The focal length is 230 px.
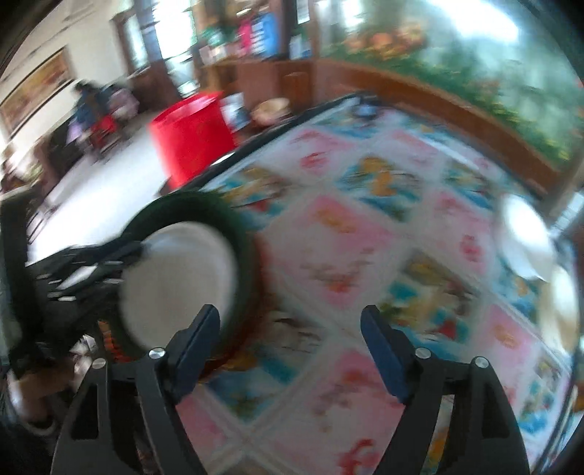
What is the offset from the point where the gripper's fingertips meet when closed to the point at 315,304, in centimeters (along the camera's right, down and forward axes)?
(2.6, 2.3, 9.7)

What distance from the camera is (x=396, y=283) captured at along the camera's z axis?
9.10 inches

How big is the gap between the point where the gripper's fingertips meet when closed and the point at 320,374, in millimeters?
105

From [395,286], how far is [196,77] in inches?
94.78

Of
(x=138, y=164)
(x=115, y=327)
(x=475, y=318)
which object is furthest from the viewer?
(x=138, y=164)

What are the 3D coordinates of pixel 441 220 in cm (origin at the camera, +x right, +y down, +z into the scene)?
(22.3, -3.9, 27.4)

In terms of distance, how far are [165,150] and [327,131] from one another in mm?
472

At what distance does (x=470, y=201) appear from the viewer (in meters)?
0.29

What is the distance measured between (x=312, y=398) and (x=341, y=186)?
0.28m

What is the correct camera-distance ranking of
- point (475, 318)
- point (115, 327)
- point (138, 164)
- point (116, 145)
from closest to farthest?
point (115, 327)
point (475, 318)
point (138, 164)
point (116, 145)

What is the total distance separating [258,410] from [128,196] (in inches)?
81.28

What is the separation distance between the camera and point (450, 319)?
19.9cm

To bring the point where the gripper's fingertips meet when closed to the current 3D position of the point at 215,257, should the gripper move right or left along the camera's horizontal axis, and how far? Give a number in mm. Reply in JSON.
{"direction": "left", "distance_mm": 62}

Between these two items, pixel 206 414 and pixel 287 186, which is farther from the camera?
pixel 287 186

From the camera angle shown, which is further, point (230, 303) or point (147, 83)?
point (147, 83)

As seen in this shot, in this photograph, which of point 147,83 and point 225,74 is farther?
point 147,83

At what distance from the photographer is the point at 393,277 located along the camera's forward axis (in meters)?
0.23

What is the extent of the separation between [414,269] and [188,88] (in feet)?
13.69

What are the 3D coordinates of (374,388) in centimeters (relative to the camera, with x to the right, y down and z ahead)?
(8.1, 13.5, 17.3)

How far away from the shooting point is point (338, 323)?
0.21 meters

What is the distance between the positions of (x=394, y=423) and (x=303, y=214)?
26.9 cm

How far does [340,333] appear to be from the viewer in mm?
208

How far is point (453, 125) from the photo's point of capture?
0.80m

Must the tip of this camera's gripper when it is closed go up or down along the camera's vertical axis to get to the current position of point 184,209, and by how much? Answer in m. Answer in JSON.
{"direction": "up", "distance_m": 0.075}

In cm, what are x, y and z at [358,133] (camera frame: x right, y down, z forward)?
(14.3, -23.6, 40.9)

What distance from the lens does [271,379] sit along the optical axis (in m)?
0.19

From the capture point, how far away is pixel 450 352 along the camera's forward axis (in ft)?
0.59
